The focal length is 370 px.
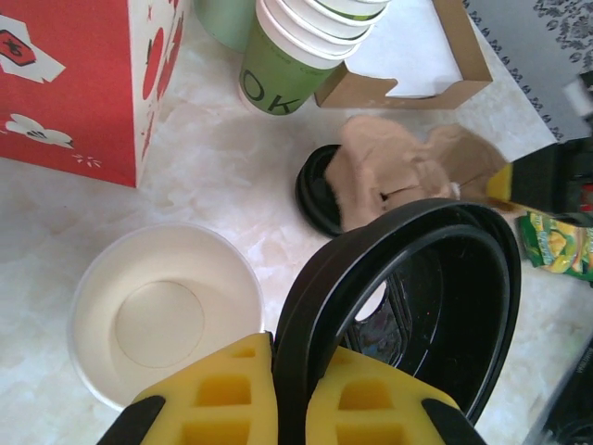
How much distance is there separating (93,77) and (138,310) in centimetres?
16.2

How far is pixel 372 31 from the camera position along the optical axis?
0.413 meters

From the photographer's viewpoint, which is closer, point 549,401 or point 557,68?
point 549,401

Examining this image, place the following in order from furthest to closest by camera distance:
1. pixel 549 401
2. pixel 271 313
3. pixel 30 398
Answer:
pixel 549 401 → pixel 271 313 → pixel 30 398

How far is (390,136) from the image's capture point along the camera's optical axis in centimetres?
31.0

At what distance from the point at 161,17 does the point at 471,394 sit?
0.217m

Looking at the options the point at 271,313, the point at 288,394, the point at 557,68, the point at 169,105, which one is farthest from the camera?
the point at 557,68

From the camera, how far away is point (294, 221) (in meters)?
0.332

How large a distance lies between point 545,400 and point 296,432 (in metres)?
0.441

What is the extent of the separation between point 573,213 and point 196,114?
1.038ft

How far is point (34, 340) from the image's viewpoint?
23.5cm

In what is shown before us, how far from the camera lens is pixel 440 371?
0.127 meters

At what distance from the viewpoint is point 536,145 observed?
514 mm

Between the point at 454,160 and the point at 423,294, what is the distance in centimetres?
27.8

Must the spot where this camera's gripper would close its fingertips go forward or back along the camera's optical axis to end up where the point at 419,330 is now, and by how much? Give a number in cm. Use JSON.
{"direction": "forward", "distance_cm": 3.8}

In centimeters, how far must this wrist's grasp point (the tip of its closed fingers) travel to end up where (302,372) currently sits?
2.6

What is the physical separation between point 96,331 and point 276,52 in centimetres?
21.6

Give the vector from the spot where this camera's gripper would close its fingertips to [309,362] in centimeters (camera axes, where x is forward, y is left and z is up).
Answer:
(-2.4, -0.3, 0.8)

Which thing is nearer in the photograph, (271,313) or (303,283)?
(303,283)

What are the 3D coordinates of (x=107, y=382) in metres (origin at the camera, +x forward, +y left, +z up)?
(0.159, 0.080, -0.069)

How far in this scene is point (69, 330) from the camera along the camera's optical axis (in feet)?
0.499

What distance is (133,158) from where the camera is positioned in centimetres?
23.9

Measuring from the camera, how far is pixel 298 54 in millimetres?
256

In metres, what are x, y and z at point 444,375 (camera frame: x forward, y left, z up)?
(0.126, -0.054, -0.052)

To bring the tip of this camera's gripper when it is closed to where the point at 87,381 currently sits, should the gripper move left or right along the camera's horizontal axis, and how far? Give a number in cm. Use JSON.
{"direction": "left", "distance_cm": 8.4}

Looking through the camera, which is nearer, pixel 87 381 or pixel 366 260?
pixel 366 260

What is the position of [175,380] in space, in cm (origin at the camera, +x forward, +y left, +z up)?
(7.0, 2.2, -3.0)
